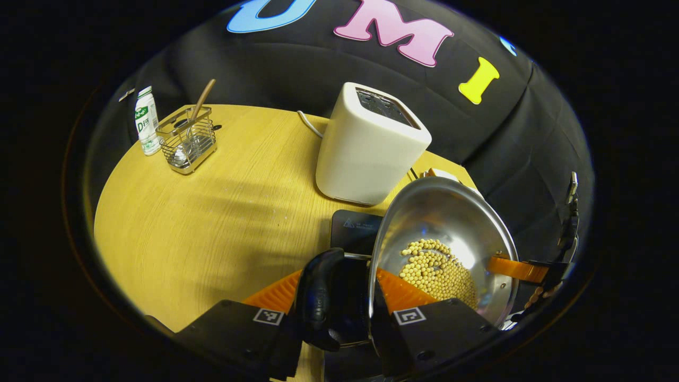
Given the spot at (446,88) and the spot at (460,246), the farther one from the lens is the spot at (446,88).
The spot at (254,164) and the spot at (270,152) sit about 5.1 cm from each other.
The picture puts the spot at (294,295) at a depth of 8.5 cm.
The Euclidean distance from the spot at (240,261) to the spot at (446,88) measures 79.0 cm.
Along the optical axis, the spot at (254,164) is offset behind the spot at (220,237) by 9.9 cm.
